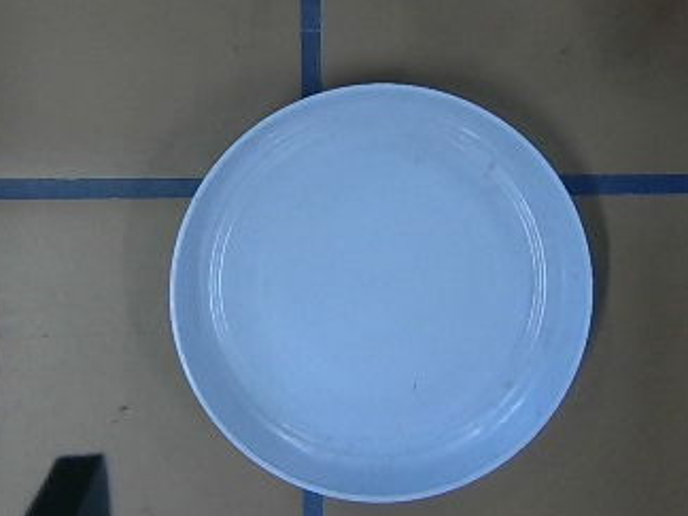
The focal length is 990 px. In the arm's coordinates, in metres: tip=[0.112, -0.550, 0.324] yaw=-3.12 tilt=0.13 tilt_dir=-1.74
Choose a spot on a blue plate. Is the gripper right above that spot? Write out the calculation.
Blue plate: pixel (381, 266)
Spot straight below the gripper: (342, 246)
Offset right in the image ≈ 0.019 m
Offset up in the image ≈ -0.010 m
Image right, in the arm's axes = (cos(yaw), sin(yaw)) = (cos(-3.12), sin(-3.12)) = (-1.000, -0.022)
Image up, in the arm's axes = (-sin(yaw), cos(yaw)) = (0.022, -1.000)
Move = offset right × image right + offset up × image up = 0.019 × (-1.000, -0.022) + (-0.010) × (0.022, -1.000) = (-0.019, 0.010) m
Goal = tip + move = (0.112, -0.550) + (-0.019, 0.010) = (0.093, -0.540) m
Distance to move = √((-0.019)² + 0.010²) = 0.021 m
Lined up (within 0.02 m)? 0.021 ≥ 0.02, so no
